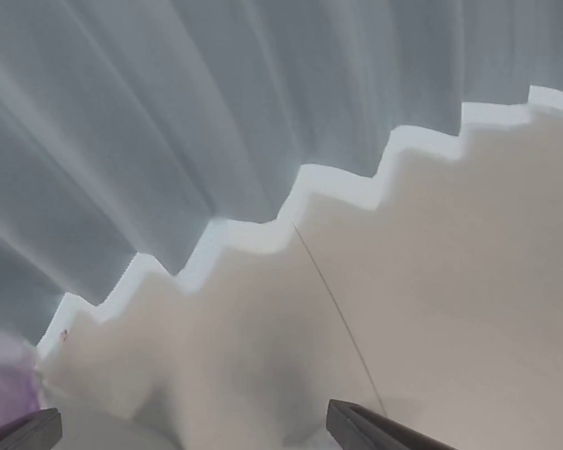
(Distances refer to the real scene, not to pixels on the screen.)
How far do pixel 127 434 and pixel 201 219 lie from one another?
36.3 cm

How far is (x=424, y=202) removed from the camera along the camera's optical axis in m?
0.445

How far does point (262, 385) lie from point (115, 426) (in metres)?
0.185

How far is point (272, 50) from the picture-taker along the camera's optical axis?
14.87 inches

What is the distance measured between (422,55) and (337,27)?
17.4cm

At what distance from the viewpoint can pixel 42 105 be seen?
0.813ft

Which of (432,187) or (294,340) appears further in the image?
(432,187)

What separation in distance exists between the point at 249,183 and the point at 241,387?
0.285 metres

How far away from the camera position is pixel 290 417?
0.296m

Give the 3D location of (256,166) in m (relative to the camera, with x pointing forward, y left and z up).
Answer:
(0.413, 0.033, 0.083)

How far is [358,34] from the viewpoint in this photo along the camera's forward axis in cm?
33.1

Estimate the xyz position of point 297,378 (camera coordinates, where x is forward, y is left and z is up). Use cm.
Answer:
(32.6, -2.7, -18.4)

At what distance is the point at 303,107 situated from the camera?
439 mm

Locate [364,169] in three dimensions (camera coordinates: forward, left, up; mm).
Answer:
(483, -135, 90)

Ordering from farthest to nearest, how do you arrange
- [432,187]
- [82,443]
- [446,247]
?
[432,187] → [446,247] → [82,443]

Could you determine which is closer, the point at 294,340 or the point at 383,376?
the point at 383,376

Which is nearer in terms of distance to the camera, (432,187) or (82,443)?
(82,443)

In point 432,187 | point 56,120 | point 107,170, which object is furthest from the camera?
point 432,187

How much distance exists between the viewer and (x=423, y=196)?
1.488ft

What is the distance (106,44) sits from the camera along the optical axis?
0.292 m

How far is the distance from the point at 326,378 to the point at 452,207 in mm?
307

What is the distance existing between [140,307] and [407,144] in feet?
1.870

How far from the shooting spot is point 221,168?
1.384ft
